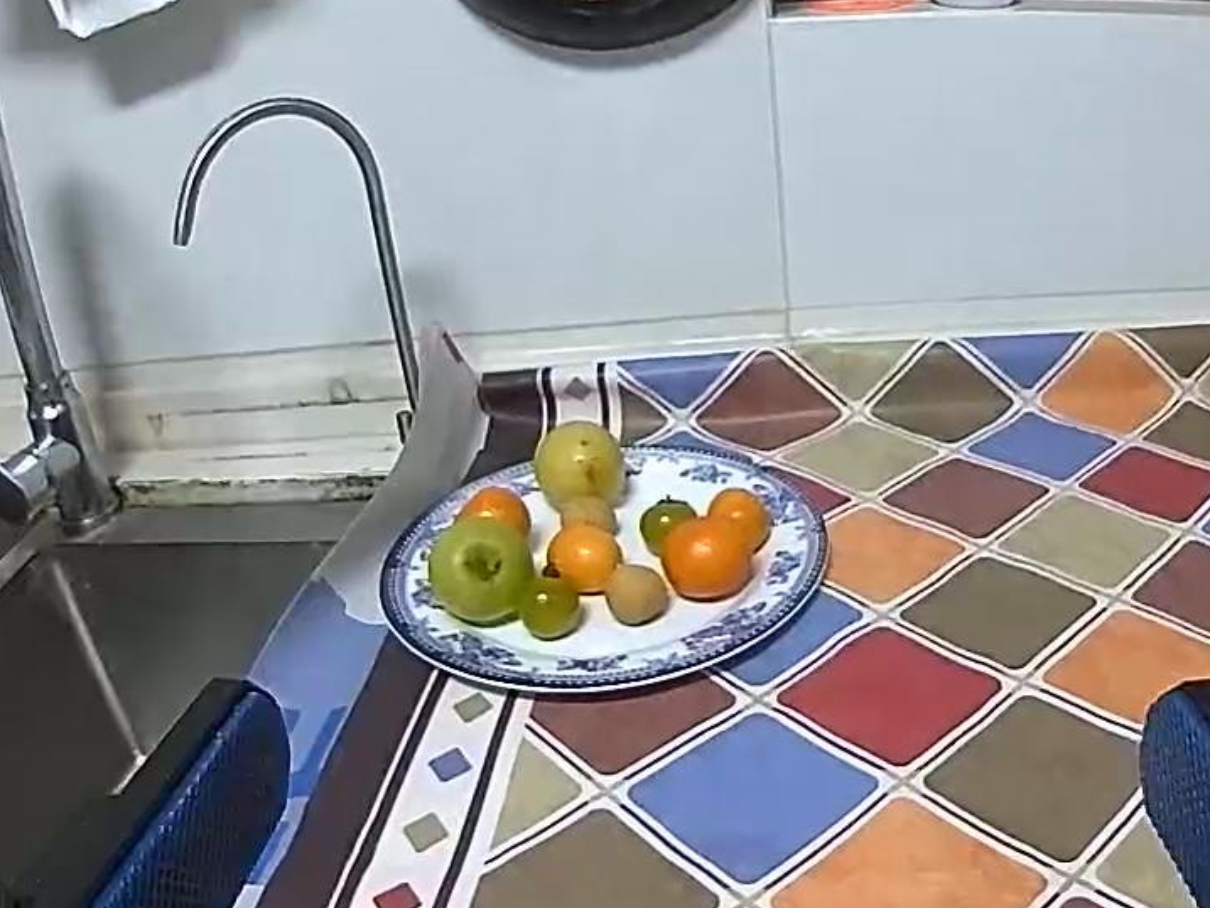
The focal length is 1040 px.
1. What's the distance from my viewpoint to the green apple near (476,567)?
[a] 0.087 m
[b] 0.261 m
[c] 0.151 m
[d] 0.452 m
d
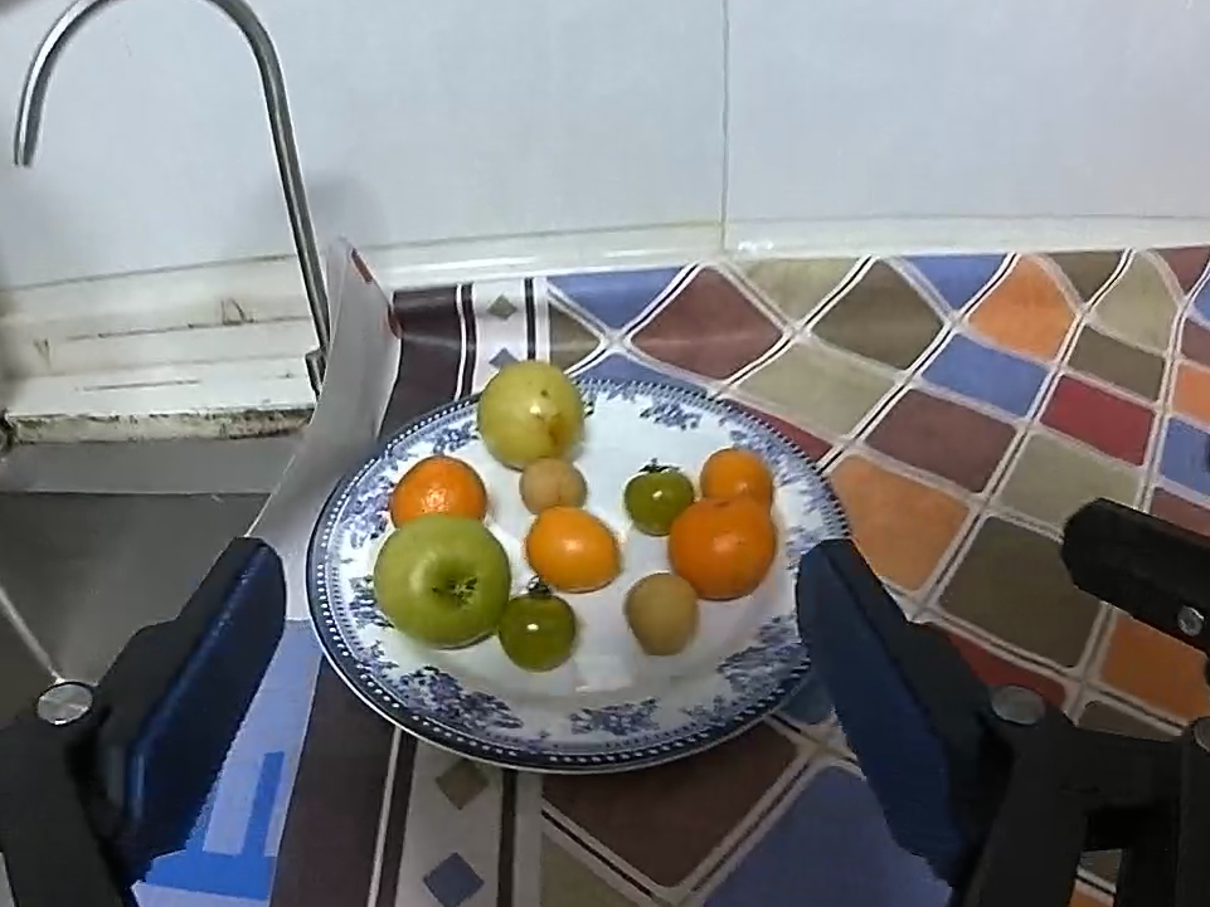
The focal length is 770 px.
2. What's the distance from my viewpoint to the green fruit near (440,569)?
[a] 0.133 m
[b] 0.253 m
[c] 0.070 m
b
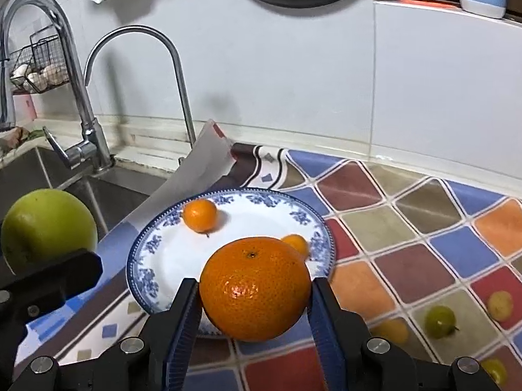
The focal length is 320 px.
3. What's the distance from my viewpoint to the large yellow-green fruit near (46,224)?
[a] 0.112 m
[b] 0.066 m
a
